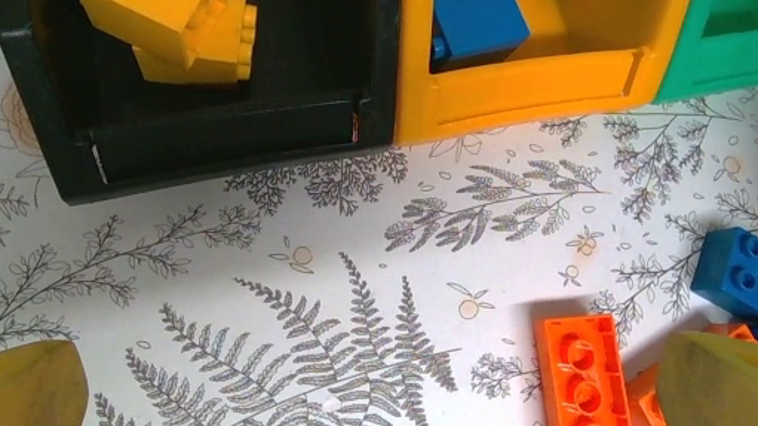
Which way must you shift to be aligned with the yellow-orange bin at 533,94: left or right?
Right, no doubt.

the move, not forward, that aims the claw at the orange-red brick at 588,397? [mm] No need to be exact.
It needs 92 millimeters right and 121 millimeters down.

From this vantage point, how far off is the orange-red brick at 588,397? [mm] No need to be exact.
Its depth is about 235 millimeters.

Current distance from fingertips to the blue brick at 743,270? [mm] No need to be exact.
Around 229 millimeters to the blue brick at 743,270.

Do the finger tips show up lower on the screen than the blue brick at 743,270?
Yes.

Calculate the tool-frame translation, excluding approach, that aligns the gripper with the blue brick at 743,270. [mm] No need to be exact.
It's 166 millimeters right and 84 millimeters down in the gripper's frame.

